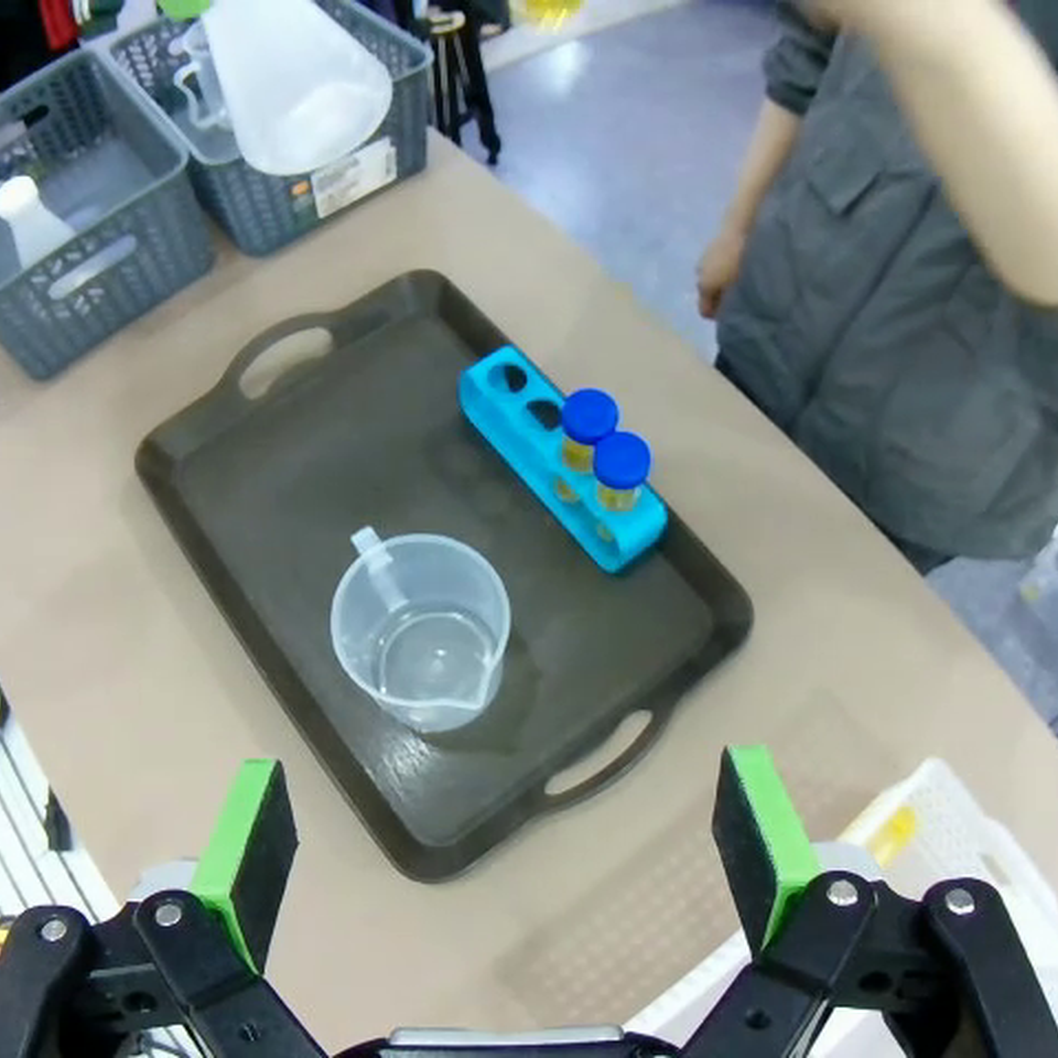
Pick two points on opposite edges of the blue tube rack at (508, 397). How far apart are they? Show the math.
True size ≈ 17.4 cm
Edges: (474, 367), (646, 550)
Size in the image = √((646 − 474)² + (550 − 367)²) = 251 px
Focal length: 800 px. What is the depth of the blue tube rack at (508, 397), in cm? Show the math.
Depth = focal length × true size / size in the image = 800 × 17.4 / 251 = 55.5 cm
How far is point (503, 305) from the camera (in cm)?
64.6
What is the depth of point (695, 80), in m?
2.13
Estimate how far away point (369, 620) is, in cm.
47.8
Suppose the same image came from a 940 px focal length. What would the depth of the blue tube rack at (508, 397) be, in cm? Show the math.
Depth = focal length × true size / size in the image = 940 × 17.4 / 251 = 65.2 cm
